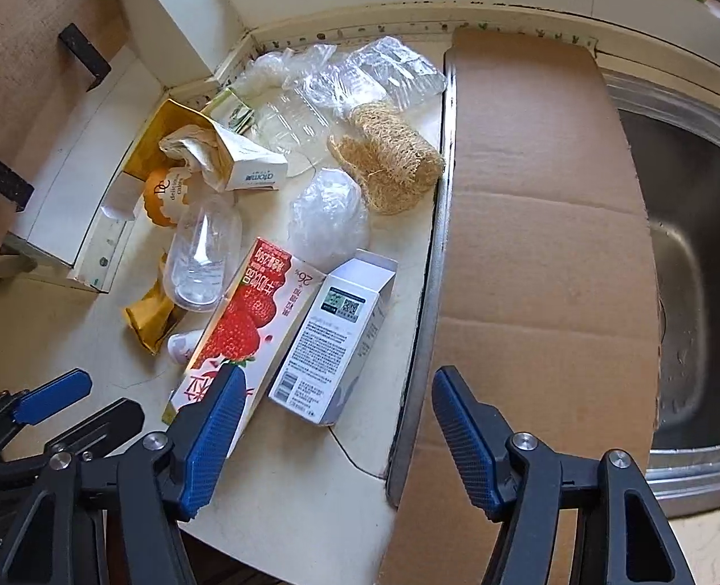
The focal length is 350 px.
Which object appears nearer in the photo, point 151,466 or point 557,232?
point 151,466

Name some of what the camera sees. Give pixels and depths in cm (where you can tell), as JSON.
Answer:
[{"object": "white box", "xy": [340, 333], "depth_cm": 22.7}, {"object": "loofah", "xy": [385, 157]}, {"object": "cardboard sheet", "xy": [538, 238], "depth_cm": 23.6}, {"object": "steel sink", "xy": [710, 238]}, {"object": "strawberry milk carton", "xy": [241, 328], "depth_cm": 24.0}, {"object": "balled plastic bag", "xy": [329, 215], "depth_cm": 24.4}]

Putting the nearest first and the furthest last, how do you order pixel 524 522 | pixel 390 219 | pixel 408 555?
1. pixel 524 522
2. pixel 408 555
3. pixel 390 219

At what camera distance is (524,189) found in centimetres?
25.3

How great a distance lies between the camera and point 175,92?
391 mm

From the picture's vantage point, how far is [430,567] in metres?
0.18

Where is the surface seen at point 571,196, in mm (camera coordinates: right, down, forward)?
(172, -75, 241)

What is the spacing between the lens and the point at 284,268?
0.804 feet

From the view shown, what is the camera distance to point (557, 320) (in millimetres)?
213

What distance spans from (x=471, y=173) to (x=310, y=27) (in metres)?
0.34

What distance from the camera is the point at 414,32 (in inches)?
14.95

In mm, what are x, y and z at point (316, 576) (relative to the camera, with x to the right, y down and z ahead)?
(-27, 217, 203)

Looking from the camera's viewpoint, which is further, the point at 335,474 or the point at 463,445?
the point at 335,474

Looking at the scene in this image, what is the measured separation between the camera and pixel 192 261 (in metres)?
0.26

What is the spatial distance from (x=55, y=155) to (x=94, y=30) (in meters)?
0.16

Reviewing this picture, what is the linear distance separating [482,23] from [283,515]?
22.56 inches

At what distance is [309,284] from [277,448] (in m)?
0.13

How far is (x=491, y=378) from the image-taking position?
21.5cm
